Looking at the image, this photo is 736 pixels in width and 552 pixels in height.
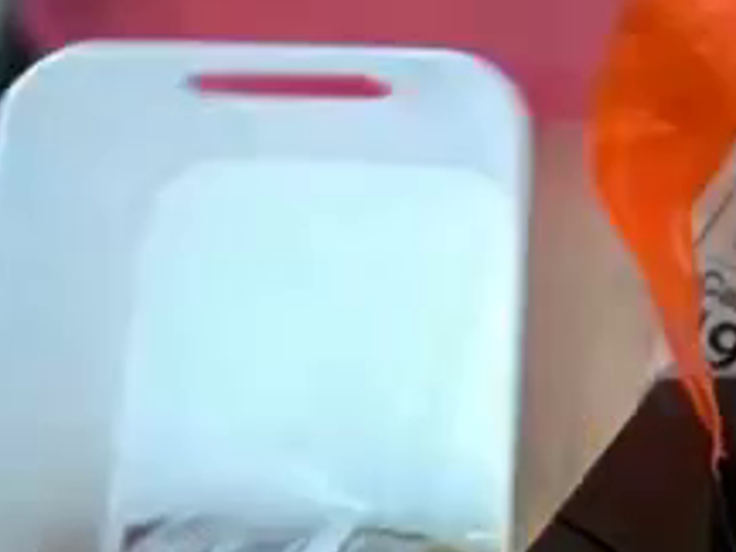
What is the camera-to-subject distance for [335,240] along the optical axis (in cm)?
36.4

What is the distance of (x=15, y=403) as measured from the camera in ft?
1.034

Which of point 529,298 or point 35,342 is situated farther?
point 529,298

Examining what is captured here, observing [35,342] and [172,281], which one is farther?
[172,281]

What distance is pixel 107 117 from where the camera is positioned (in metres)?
0.326

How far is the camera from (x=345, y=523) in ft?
1.140

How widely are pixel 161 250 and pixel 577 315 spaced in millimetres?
136

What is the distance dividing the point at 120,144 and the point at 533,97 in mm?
128

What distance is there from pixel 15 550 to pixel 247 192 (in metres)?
0.126

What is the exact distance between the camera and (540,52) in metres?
0.364

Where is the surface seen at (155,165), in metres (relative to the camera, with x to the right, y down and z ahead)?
(-0.063, -0.035, 0.360)

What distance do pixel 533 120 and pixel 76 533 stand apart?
0.609ft

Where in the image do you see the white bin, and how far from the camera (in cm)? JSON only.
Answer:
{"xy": [250, 294], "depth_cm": 36.8}

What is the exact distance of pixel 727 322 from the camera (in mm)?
106

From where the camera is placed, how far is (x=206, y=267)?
0.373 meters

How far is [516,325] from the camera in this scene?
1.037 ft

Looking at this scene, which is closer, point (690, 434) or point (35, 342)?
point (690, 434)

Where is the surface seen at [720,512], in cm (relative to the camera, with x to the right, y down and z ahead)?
(2.6, 1.8, 8.0)
